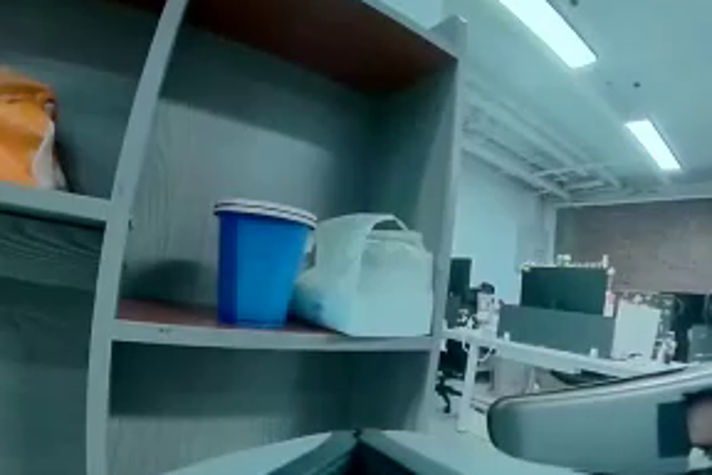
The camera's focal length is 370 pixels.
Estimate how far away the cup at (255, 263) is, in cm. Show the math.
Physical size ≈ 6.0 cm
Opposite edges: (218, 263), (302, 263)
Size in the image = 302 - 218 = 84 px
Distance from the camera = focal length * physical size / size in the image = 370 * 6.0 / 84 = 26.4 cm
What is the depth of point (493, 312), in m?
2.730
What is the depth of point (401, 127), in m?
0.402
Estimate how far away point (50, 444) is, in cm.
26.6
